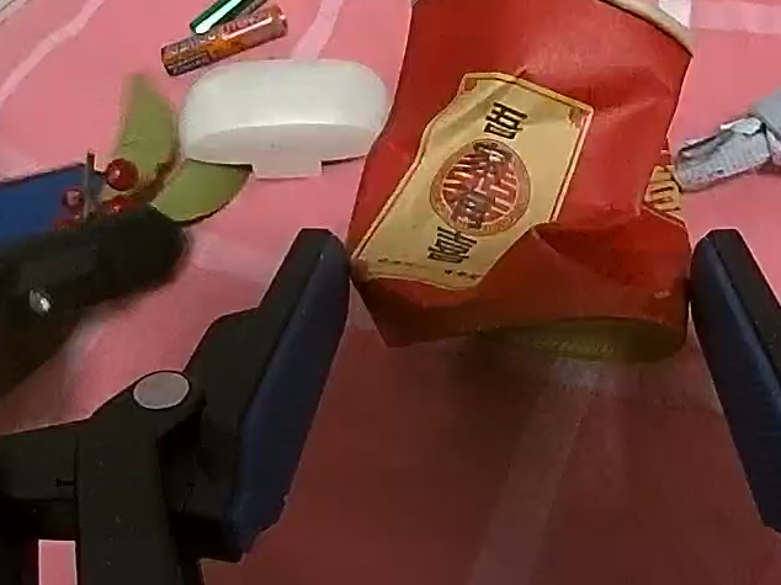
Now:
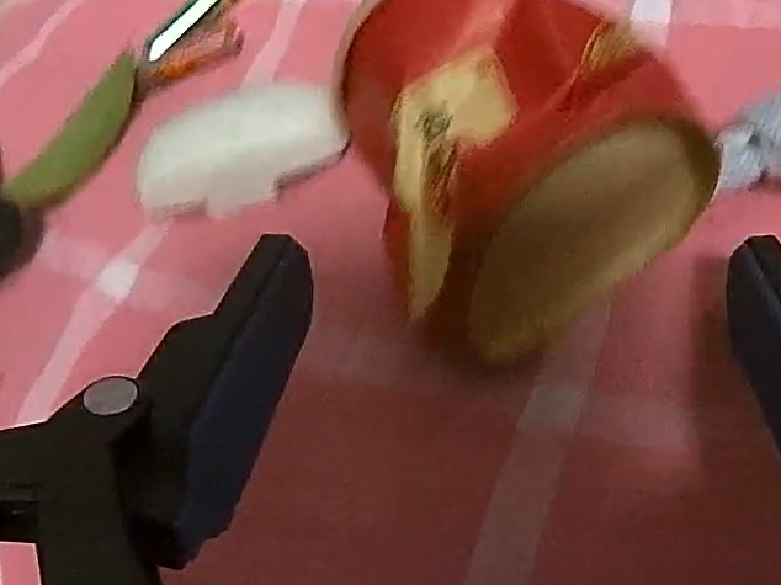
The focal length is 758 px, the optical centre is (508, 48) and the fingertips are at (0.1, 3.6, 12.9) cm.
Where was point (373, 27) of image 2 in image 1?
[414, 22]
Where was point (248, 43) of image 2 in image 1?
[292, 26]
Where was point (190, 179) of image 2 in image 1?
[236, 143]
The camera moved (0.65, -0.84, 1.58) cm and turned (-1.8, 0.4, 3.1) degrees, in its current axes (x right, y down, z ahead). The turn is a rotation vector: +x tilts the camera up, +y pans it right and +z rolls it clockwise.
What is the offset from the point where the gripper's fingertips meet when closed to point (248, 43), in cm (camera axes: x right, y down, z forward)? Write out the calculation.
In image 1: (292, 26)
Lens distortion: too large to triangulate
Depth by eye ≈ 21.3 cm
Right of the camera ≈ -7.6 cm
Down from the camera ≈ -0.2 cm
From the fingertips = (right, down, depth) - fingertips = (-7.6, -0.2, 21.3) - (0.1, 3.6, 12.9) = (-7.7, -3.8, 8.4) cm
Between the fingers? no
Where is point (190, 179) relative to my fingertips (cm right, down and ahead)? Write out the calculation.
In image 1: (236, 143)
Lens distortion: too large to triangulate
Depth by eye ≈ 16.5 cm
Right of the camera ≈ -7.5 cm
Down from the camera ≈ 3.1 cm
From the fingertips = (right, down, depth) - fingertips = (-7.5, 3.1, 16.5) - (0.1, 3.6, 12.9) = (-7.6, -0.5, 3.6) cm
Between the fingers? no
